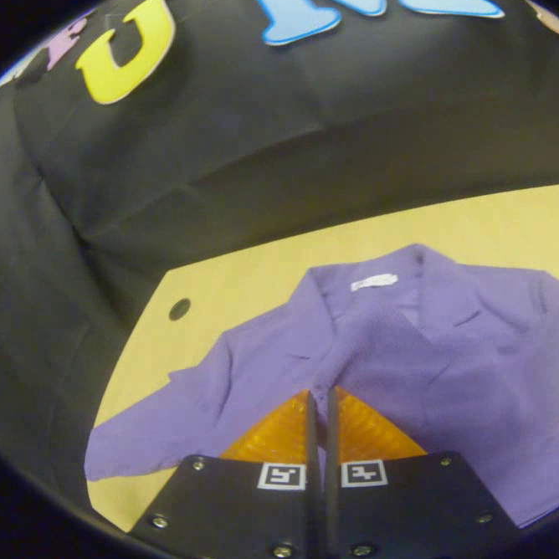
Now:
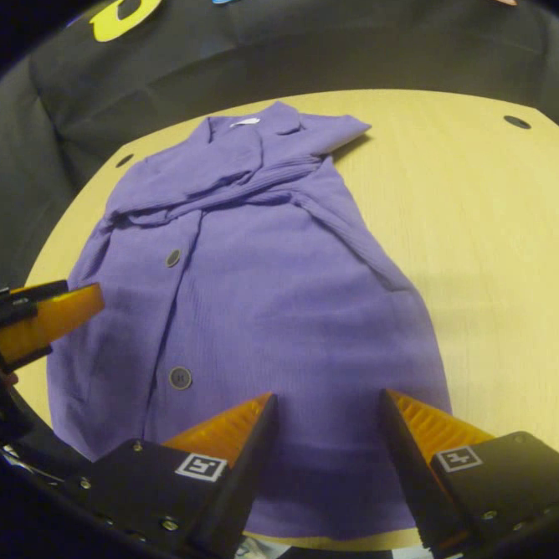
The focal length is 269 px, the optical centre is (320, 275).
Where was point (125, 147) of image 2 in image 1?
[174, 279]
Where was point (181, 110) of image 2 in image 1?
[243, 229]
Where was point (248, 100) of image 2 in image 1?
[343, 216]
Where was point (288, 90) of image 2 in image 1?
[397, 200]
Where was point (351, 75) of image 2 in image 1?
[476, 174]
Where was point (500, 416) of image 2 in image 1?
out of view
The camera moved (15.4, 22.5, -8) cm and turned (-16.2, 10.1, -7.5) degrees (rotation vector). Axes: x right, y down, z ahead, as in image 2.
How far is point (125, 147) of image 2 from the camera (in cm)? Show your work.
Same point in image 1: (174, 279)
Lens distortion: too large to triangulate
Depth ≈ 55.3 cm
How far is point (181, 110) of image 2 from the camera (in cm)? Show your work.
Same point in image 1: (243, 229)
Lens distortion: too large to triangulate
Depth ≈ 49.8 cm
